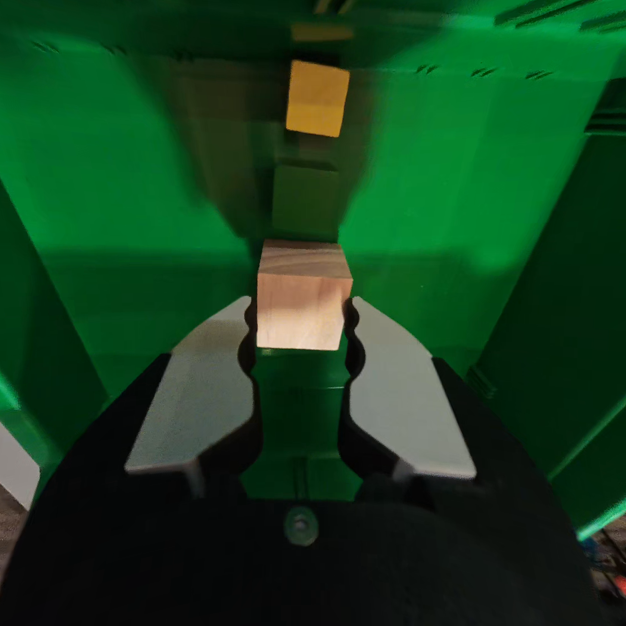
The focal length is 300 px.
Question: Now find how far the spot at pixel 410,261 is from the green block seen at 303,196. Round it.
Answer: 8 cm

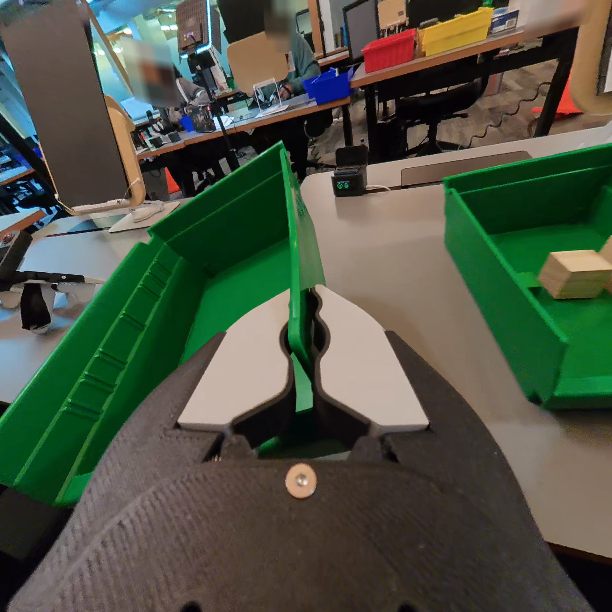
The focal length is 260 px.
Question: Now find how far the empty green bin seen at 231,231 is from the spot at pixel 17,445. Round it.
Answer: 27 cm

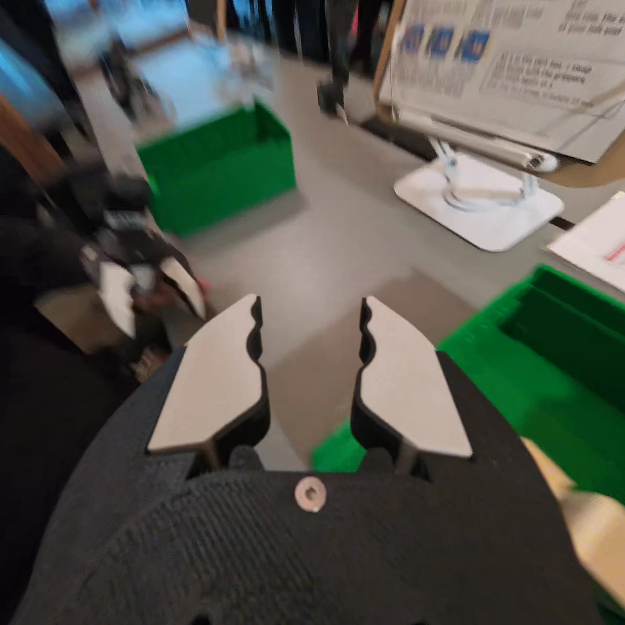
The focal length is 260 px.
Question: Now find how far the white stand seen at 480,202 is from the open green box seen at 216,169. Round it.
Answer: 45 cm

